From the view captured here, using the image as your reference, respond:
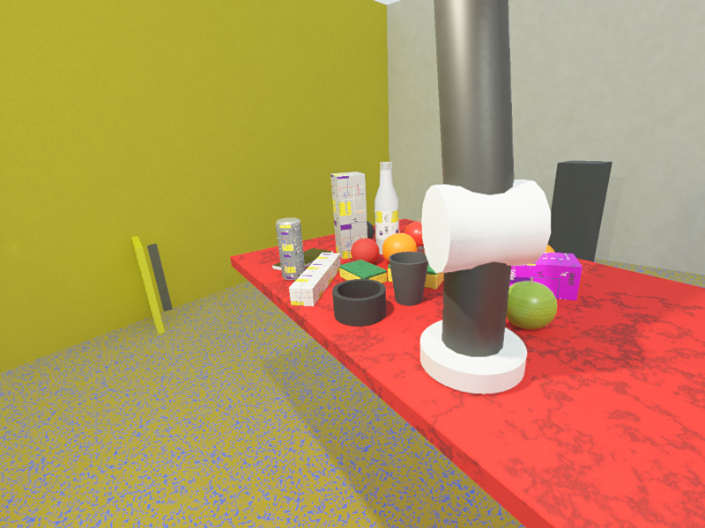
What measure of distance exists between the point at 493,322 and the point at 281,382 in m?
1.64

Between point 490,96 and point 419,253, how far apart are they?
13.32 inches

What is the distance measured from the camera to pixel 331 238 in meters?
1.12

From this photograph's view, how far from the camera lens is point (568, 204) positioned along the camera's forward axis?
2452 millimetres

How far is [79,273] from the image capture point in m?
2.29

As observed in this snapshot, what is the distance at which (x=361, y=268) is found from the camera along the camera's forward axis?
0.78 meters

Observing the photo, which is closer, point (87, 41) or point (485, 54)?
point (485, 54)

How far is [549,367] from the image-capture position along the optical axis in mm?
474

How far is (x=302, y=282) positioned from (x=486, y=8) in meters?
0.50

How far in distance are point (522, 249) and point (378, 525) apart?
1163mm

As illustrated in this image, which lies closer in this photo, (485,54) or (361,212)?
(485,54)

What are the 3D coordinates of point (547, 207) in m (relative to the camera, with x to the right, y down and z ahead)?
(0.207, -0.060, 0.383)

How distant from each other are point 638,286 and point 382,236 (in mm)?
540

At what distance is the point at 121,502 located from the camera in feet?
4.22

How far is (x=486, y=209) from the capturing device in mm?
378

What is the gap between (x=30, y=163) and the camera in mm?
2021

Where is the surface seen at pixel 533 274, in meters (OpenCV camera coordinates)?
(0.328, 0.018, 0.655)

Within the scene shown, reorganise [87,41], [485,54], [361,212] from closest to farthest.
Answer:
[485,54] < [361,212] < [87,41]

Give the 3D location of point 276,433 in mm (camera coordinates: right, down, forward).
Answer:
(-328, 729, 1553)

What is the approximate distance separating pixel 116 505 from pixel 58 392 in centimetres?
94.7

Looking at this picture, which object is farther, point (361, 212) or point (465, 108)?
point (361, 212)

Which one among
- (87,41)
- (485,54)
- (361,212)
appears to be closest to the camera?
(485,54)

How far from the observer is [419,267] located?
0.63m
